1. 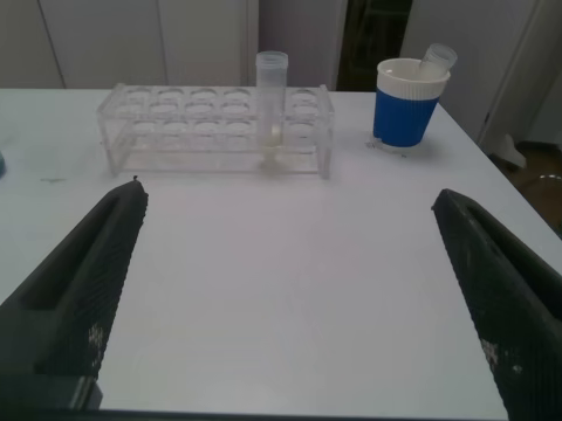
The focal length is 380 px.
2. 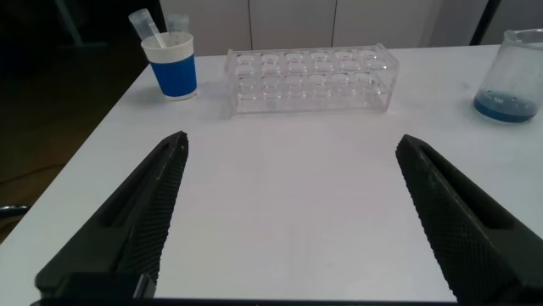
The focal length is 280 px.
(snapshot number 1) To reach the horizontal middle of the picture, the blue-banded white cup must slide left.
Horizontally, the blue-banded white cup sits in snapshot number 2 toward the left.
